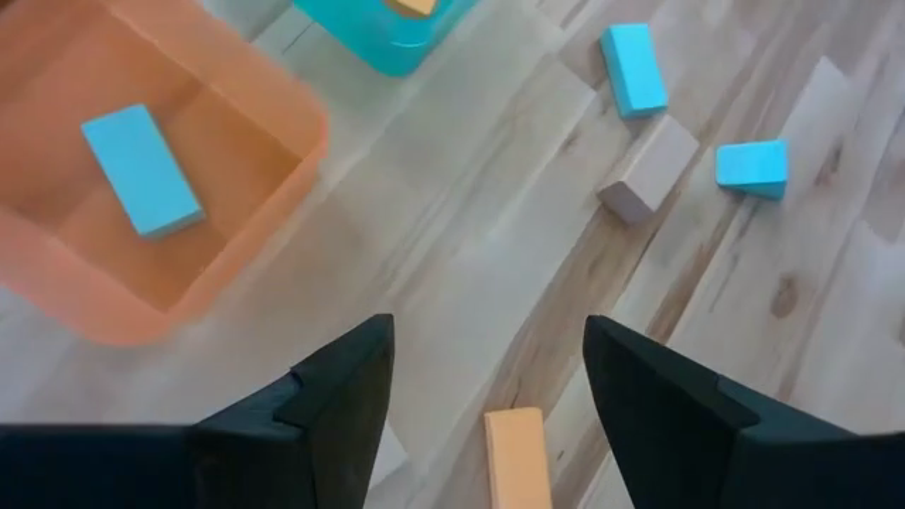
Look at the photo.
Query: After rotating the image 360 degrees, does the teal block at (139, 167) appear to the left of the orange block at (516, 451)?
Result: yes
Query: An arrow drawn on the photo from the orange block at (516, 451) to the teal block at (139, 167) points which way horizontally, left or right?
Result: left
